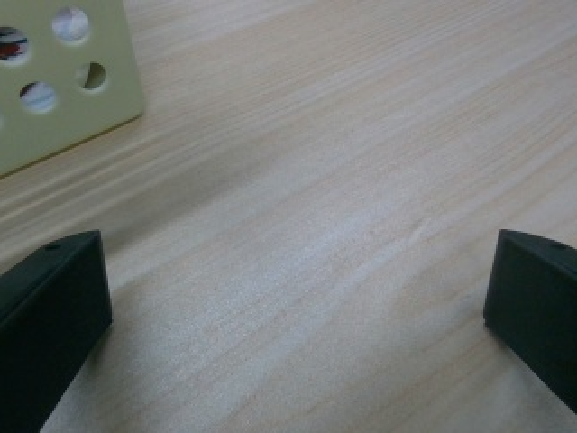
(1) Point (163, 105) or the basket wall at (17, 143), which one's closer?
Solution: The basket wall at (17, 143).
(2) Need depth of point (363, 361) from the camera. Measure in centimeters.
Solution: About 9.1 centimeters.
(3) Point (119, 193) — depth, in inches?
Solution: About 4.4 inches.
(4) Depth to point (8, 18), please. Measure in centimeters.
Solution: About 8.4 centimeters.
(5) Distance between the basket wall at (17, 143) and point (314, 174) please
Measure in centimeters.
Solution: About 8.6 centimeters.
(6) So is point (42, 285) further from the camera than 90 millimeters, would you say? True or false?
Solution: False.
